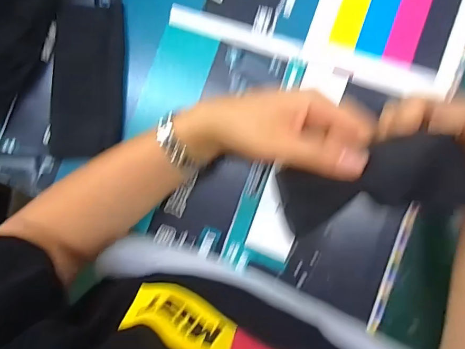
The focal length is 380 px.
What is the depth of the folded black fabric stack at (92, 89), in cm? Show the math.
Endpoints: (90, 5), (84, 158)
Real span ≈ 16.5 cm
Span in the image = sqrt((90 - 84)^2 + (158 - 5)^2) = 153 px
Depth = focal length * real span / span in the image = 380 * 16.5 / 153 = 41.0 cm
